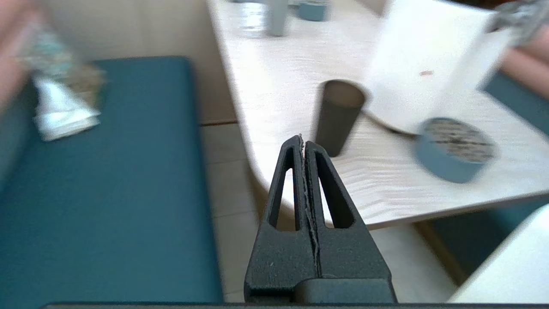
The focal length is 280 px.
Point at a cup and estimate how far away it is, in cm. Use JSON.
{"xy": [336, 116], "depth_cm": 42.4}
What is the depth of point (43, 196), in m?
0.752
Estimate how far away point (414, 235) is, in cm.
128.8
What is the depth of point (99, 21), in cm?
122.6
